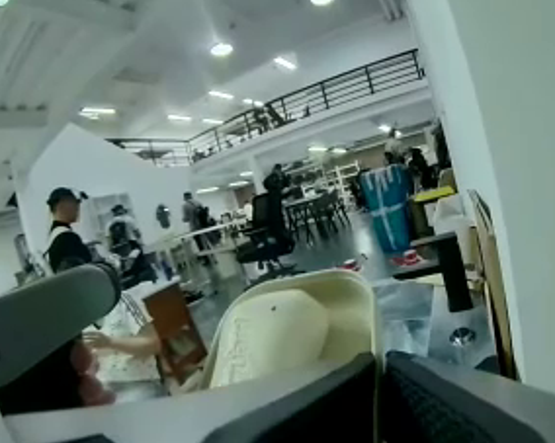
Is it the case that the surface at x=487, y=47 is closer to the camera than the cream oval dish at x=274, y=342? No.
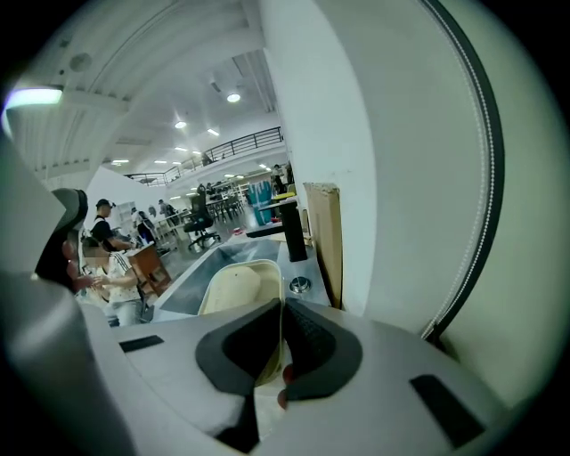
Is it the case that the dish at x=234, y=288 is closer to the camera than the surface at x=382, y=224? No.
